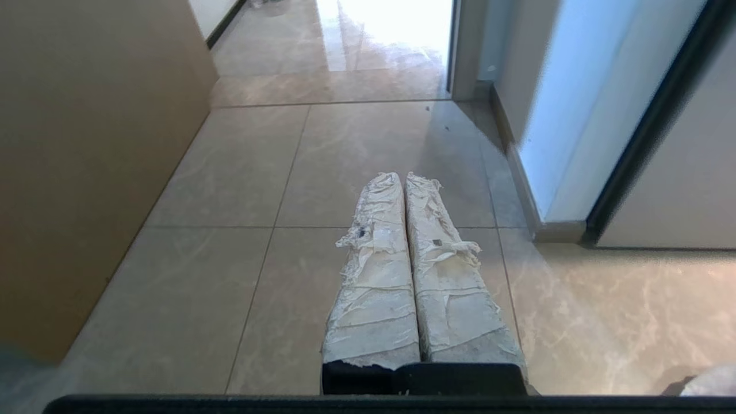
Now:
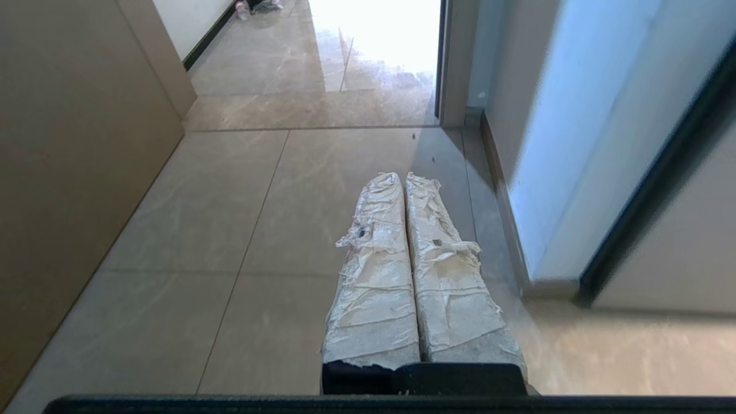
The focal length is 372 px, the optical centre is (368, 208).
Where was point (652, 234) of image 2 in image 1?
[650, 167]
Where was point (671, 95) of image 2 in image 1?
[665, 36]
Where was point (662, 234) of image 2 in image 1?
[659, 166]
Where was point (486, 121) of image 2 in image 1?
[495, 93]
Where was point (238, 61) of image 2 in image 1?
[255, 45]
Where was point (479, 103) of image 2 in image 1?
[488, 77]
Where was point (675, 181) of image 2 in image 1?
[670, 115]
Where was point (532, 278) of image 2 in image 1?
[544, 220]
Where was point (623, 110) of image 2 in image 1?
[625, 51]
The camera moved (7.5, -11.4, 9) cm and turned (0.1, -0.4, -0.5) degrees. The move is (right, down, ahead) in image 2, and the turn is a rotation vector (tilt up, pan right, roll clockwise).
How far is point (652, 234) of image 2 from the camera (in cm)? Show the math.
Match in image 1: (650, 167)
Lens distortion: small
Corrected for the turn = (650, 167) rotated by (-0.1, 0.4, 0.5) degrees = (654, 170)
Disparity in y = 170 - 234 = -64 px
Pixels from centre = 170 - 208 = -38 px
Depth = (focal length * move down - pixels from centre * move ahead) / disparity = (372 * (-11.4) - (-38) * 9) / (-64) = (-4240.8 - (-342)) / (-64) = -3898.8 / (-64) = 60.9 cm
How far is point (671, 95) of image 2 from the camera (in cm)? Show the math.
Match in image 1: (665, 36)
Lens distortion: small
Corrected for the turn = (665, 36) rotated by (-0.1, 0.4, 0.5) degrees = (671, 38)
Disparity in y = 38 - 95 = -57 px
Pixels from centre = 38 - 208 = -170 px
Depth = (focal length * move down - pixels from centre * move ahead) / disparity = (372 * (-11.4) - (-170) * 9) / (-57) = (-4240.8 - (-1530)) / (-57) = -2710.8 / (-57) = 47.6 cm
